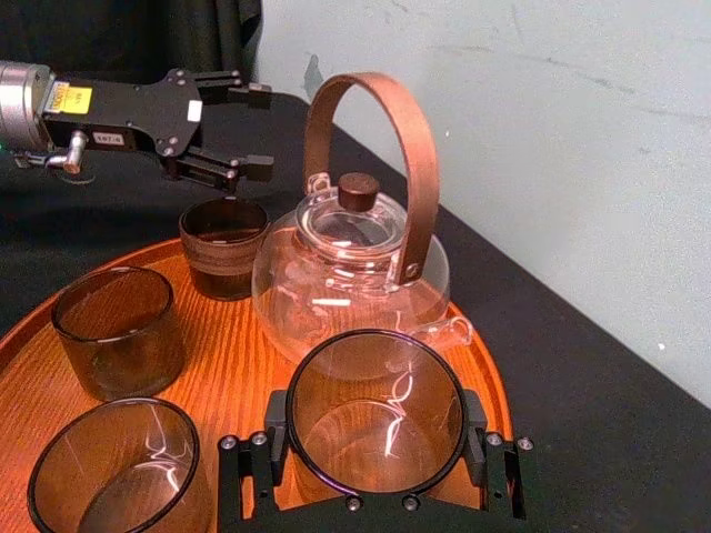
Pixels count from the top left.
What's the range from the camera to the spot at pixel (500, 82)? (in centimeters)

about 41.7 cm

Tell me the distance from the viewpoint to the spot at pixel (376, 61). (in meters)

about 0.577 m

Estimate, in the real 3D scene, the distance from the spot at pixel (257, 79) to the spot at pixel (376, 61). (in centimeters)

about 49.6 cm

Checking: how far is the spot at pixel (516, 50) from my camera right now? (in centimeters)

about 39.2 cm

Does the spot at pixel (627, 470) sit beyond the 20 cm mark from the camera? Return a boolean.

true

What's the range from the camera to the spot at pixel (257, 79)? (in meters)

about 0.976 m

